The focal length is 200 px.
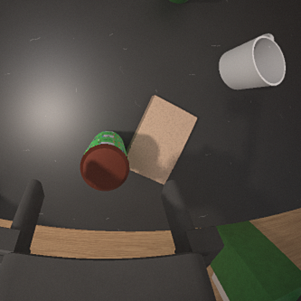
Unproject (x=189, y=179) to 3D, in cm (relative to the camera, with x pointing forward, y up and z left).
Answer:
(37.1, -5.4, -7.5)

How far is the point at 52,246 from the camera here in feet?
4.299

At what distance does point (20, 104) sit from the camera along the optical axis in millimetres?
285

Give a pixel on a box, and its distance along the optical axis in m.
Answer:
(159, 139), 0.317 m

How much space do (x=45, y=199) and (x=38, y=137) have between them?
0.121 metres

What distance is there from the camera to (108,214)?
14.04 inches

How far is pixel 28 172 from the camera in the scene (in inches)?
12.29

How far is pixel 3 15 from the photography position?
239 mm

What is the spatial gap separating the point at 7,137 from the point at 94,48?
0.225 metres

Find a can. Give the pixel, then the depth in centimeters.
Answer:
(105,162), 19.9 centimeters

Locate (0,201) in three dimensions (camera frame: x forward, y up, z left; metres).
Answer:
(0.312, -0.113, 0.299)

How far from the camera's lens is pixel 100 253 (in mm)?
1391

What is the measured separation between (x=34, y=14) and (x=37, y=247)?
1.632 m

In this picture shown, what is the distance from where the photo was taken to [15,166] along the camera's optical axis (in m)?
0.305

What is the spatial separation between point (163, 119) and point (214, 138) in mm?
116

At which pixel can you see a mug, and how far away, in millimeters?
[244, 68], 269 millimeters

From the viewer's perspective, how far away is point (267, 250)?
1.084m
